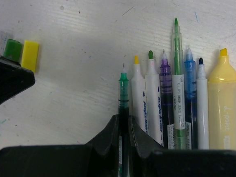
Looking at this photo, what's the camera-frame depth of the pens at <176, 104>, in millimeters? 136 mm or so.
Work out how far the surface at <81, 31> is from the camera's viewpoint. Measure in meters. Roughly 0.150 m from the viewpoint.
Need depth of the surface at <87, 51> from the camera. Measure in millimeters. 152 mm from the camera.
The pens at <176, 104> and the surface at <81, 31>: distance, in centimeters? Just about 10.8 cm.
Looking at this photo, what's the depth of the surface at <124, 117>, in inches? About 5.5 in from the camera.
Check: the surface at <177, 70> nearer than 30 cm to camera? Yep
